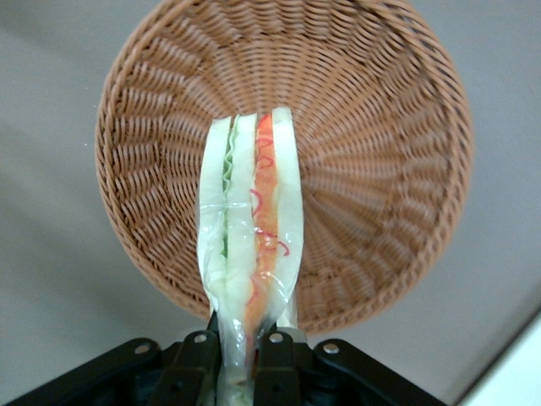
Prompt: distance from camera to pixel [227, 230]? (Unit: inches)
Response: 5.8

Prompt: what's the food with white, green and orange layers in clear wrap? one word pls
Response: Sandwich

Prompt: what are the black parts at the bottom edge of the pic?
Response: They're the gripper's jaws.

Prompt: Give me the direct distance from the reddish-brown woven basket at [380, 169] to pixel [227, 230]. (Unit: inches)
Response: 7.2

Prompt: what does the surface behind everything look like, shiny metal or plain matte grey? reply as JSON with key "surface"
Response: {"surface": "plain matte grey"}

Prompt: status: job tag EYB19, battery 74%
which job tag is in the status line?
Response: Job tag EYB19

